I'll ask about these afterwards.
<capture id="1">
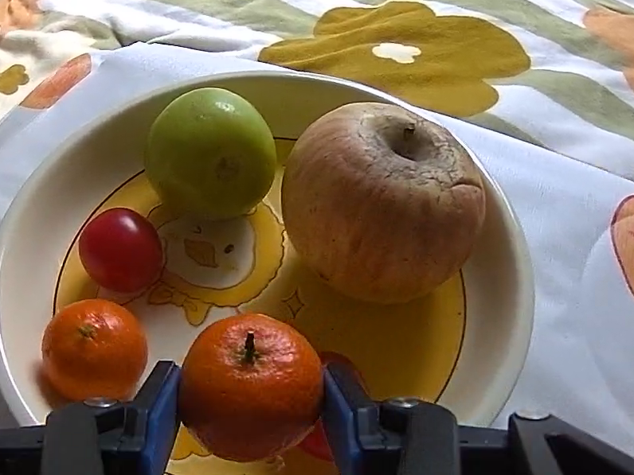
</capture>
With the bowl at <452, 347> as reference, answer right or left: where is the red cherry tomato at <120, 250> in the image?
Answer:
left
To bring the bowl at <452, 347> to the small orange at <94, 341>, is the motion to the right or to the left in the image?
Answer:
left
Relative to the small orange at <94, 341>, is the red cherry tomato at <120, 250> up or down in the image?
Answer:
up
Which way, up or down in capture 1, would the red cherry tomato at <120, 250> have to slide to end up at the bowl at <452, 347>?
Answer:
down
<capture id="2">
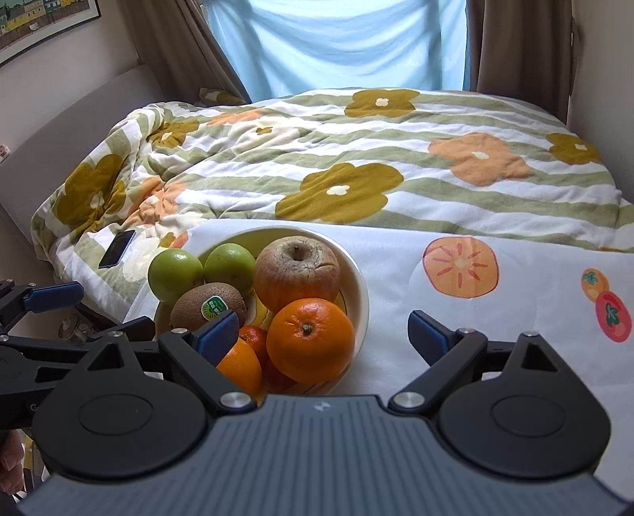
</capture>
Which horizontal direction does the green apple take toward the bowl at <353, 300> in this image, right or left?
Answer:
right
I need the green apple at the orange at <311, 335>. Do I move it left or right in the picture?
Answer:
right
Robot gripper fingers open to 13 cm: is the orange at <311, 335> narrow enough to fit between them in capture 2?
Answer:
yes
